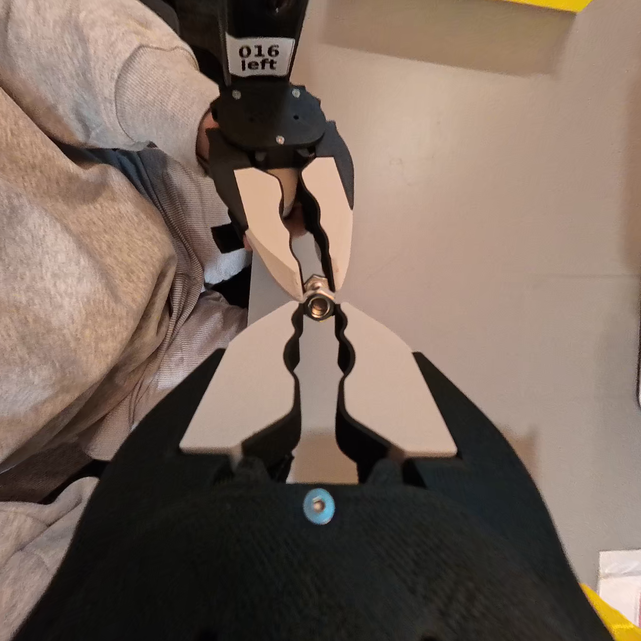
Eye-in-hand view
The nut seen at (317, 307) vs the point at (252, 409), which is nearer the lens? point at (252, 409)
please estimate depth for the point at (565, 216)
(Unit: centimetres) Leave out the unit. 32.6
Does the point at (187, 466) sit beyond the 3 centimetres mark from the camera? yes
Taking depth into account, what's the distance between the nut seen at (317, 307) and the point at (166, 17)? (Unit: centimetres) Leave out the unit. 38.7
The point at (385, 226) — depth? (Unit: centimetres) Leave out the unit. 31.1
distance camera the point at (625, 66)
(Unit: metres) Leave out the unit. 0.331
